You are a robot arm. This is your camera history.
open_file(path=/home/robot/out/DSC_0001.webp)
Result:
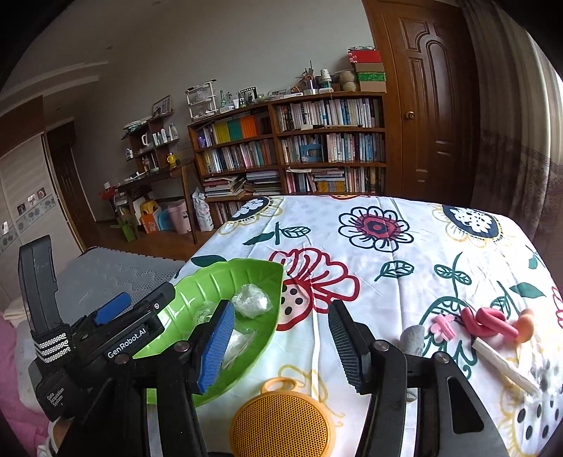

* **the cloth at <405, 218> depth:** 0.40 m
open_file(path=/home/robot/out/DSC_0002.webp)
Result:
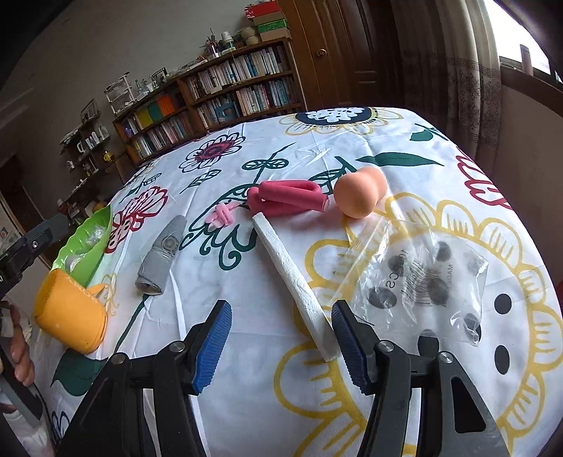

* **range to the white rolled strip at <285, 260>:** 0.16 m
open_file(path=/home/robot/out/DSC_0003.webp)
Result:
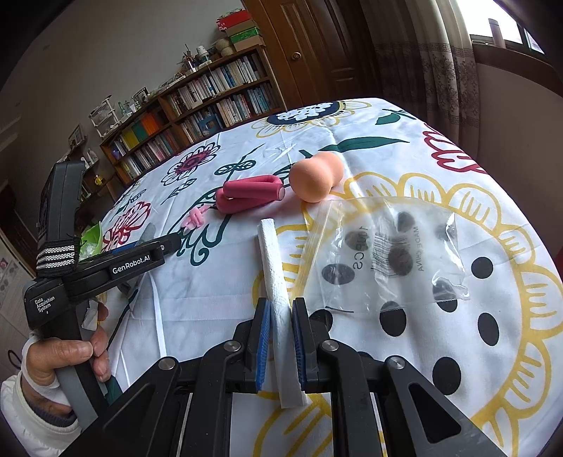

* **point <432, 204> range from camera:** 0.14 m
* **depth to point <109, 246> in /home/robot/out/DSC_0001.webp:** 2.29 m
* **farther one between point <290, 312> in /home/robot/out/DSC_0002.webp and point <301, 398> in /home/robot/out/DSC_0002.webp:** point <290, 312> in /home/robot/out/DSC_0002.webp
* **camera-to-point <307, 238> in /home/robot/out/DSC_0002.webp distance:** 0.18 m
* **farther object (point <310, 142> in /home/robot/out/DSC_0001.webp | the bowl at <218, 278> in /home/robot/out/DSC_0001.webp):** point <310, 142> in /home/robot/out/DSC_0001.webp
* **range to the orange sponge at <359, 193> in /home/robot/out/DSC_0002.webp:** 0.16 m
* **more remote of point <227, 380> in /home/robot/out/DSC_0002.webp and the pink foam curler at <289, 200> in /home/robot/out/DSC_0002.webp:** the pink foam curler at <289, 200> in /home/robot/out/DSC_0002.webp
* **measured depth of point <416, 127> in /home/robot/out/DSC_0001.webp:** 1.23 m
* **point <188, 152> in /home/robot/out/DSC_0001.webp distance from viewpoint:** 1.95 m
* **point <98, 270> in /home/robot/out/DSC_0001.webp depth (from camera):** 1.08 m
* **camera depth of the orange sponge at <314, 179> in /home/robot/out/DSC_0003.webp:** 0.17 m
